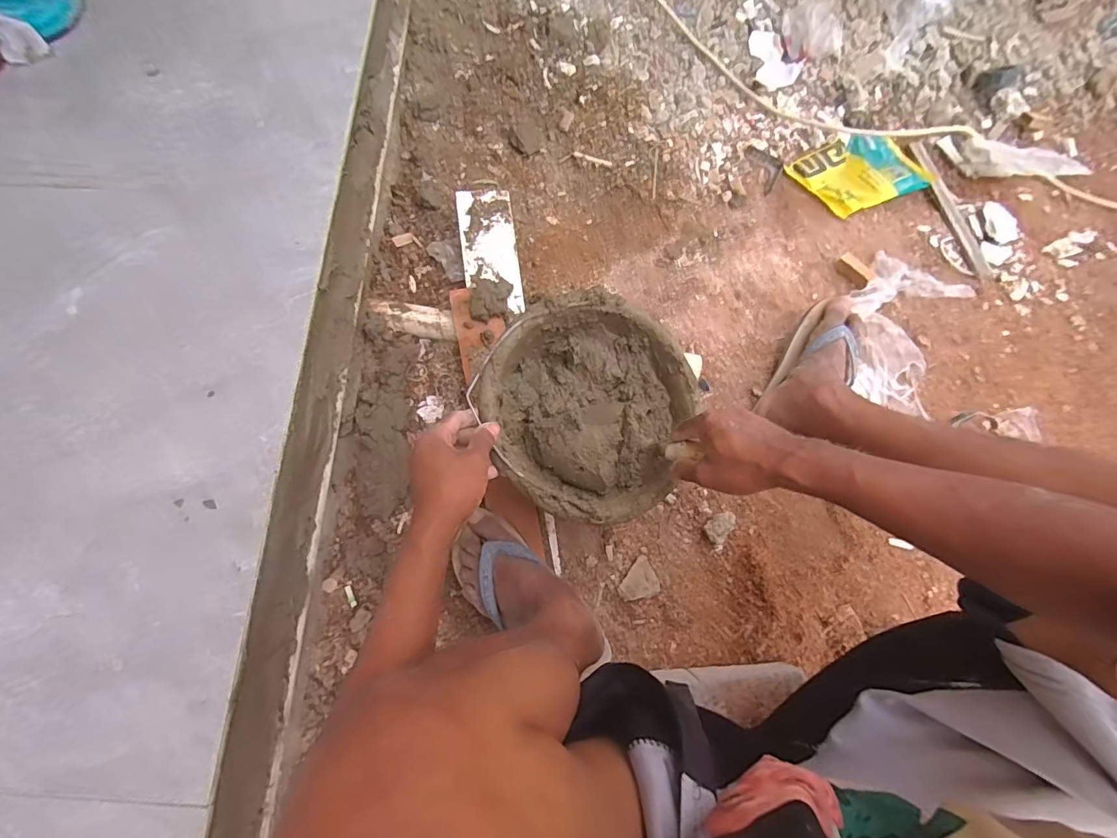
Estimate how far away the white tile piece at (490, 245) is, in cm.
72.4
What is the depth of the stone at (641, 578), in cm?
66.6
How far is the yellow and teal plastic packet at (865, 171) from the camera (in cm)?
90.4
